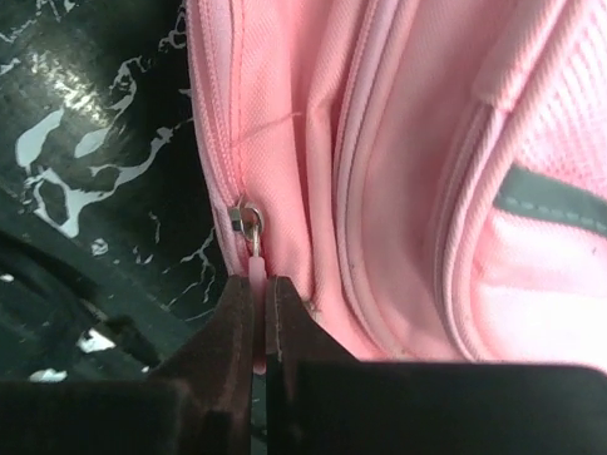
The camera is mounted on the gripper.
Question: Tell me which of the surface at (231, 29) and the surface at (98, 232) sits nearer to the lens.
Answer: The surface at (231, 29)

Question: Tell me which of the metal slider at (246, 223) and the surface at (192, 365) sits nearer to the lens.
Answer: The surface at (192, 365)

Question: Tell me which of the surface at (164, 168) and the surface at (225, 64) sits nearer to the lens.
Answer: The surface at (225, 64)

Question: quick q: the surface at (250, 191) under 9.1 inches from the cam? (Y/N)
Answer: Y

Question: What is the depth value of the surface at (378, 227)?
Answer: 6.6 inches

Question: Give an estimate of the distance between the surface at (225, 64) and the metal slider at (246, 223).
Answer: 1.6 inches

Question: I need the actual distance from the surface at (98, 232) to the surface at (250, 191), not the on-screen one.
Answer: 3.6 inches

